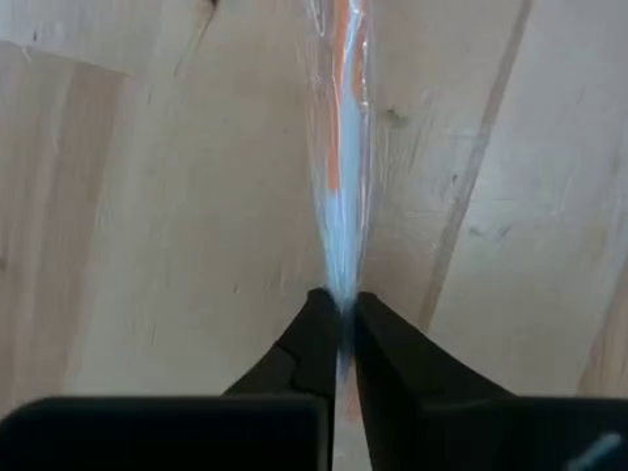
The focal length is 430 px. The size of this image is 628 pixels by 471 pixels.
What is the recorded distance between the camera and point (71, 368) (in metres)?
0.116

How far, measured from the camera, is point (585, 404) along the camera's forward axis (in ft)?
0.117

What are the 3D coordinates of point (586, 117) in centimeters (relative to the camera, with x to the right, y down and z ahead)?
(6.8, -2.9, 10.6)

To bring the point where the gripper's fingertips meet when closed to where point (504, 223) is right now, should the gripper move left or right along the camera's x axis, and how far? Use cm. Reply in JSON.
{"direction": "right", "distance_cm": 4.1}

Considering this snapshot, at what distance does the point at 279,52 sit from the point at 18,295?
9.6 cm

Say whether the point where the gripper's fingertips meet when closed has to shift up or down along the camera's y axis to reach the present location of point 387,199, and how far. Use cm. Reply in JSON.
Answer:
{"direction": "up", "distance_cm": 2.8}

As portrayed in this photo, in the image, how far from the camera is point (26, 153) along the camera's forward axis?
11.0 centimetres

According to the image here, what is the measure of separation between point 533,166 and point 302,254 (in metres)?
0.062

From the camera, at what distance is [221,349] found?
0.115 m

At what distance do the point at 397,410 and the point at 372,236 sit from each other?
0.052 metres

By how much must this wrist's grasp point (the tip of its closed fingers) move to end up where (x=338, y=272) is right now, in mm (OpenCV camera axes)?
(-2, -9, 2)

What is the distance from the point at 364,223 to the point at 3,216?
0.097m

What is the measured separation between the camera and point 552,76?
0.346 feet

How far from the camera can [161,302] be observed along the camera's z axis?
114 millimetres

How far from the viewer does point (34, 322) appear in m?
0.115

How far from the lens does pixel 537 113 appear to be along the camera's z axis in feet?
0.349

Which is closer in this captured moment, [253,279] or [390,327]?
[390,327]

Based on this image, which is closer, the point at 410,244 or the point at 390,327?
the point at 390,327

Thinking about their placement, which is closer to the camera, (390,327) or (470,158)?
(390,327)

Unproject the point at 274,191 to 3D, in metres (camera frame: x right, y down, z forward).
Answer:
(-0.010, -0.011, 0.110)

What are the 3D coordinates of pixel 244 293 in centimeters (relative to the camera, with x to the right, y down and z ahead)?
(-1.9, 1.6, 11.3)

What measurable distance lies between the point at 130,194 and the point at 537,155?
0.344 ft

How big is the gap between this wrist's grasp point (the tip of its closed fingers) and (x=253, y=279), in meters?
0.025

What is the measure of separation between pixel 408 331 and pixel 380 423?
17 mm

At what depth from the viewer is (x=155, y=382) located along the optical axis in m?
0.116
